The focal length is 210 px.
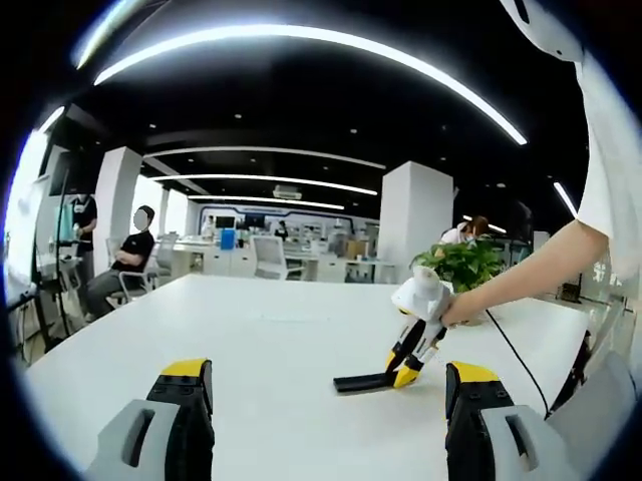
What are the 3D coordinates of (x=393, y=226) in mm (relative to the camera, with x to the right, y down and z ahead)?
(1004, -529, 3361)

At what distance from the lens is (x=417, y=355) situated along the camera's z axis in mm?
302

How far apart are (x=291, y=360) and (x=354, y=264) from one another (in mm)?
2958

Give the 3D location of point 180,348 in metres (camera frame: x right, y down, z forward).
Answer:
(-0.317, 0.185, 0.330)

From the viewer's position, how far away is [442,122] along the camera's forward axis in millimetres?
1820

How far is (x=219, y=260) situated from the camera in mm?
2394

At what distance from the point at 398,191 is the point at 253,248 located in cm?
243.5

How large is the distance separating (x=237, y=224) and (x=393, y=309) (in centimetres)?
498.6

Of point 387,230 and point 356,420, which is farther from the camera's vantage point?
point 387,230

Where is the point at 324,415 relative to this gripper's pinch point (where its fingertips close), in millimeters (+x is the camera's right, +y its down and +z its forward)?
(-9, 169, 116)

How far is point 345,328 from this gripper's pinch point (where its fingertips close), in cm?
47.6

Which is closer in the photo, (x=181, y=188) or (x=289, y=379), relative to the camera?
(x=289, y=379)

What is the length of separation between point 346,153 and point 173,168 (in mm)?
3840

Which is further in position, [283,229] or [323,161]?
[283,229]

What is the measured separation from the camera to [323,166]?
3.895m

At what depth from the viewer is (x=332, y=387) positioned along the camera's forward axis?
12.19 inches

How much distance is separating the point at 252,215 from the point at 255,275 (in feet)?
10.753

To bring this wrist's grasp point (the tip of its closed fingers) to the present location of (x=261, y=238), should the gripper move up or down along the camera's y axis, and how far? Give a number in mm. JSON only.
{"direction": "up", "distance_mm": 262}

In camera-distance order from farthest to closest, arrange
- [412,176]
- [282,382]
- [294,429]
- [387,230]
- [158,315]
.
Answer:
[387,230]
[412,176]
[158,315]
[282,382]
[294,429]

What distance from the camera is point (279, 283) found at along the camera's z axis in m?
1.076

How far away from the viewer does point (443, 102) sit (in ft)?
4.866

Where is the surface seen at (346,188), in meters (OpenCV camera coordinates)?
(0.337, -1.685, 4.892)

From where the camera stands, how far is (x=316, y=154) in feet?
10.486

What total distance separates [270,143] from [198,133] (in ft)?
3.888

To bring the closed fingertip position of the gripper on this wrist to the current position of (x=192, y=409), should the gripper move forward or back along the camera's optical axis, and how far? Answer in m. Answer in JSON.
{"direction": "back", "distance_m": 0.072}

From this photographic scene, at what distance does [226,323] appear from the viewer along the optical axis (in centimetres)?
50.4

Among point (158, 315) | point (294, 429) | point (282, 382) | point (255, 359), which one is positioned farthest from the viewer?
point (158, 315)
